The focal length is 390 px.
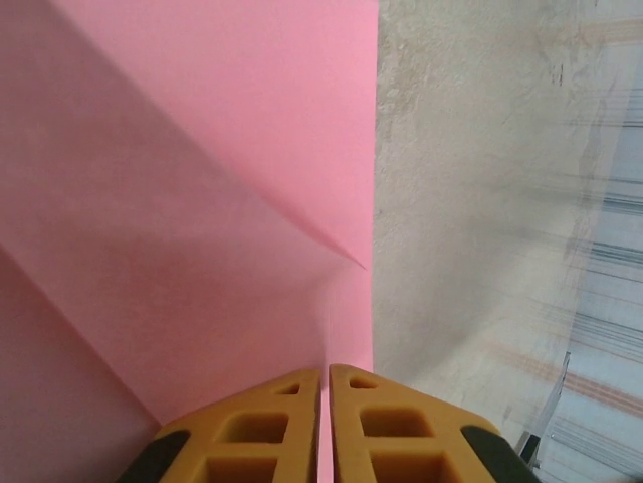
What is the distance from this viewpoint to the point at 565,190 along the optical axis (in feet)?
0.97

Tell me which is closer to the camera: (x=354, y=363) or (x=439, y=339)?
(x=354, y=363)

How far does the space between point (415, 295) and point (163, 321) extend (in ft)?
0.29

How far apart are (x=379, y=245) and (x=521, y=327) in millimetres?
231

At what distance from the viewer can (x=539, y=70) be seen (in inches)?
7.22

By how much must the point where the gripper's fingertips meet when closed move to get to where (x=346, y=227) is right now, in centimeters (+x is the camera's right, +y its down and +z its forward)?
(0.7, -3.7, 0.7)

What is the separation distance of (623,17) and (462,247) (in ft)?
1.03

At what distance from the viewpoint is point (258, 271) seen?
0.264 ft

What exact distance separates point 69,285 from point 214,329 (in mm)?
28

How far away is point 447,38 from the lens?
112 mm

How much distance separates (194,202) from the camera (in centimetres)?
6.6

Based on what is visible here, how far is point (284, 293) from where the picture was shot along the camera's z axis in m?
0.09

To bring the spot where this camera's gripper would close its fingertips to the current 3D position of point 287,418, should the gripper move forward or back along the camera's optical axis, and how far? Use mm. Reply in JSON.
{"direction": "back", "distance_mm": 25}

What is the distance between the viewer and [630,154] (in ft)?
1.72

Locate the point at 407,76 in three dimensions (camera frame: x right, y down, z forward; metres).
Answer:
(0.023, -0.042, 0.101)

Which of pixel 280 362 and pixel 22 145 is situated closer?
pixel 22 145

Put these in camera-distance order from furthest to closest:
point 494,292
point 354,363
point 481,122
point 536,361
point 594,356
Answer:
point 594,356 > point 536,361 > point 494,292 > point 481,122 > point 354,363

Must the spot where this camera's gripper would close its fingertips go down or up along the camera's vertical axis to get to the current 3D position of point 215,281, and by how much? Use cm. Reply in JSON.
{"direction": "up", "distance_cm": 2.6}

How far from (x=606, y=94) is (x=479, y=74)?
0.30 meters

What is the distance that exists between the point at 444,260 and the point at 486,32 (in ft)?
0.26

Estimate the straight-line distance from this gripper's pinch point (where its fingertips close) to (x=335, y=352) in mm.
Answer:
14

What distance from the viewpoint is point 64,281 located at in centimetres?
5.4

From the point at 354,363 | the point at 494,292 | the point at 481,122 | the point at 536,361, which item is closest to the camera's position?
the point at 354,363

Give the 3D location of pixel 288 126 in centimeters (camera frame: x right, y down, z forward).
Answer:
(-0.6, -2.3, 7.9)

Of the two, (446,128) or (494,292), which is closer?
(446,128)

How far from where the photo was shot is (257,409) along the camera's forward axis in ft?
0.23

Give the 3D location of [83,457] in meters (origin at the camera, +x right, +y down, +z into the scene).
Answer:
(-0.036, 0.034, 0.060)
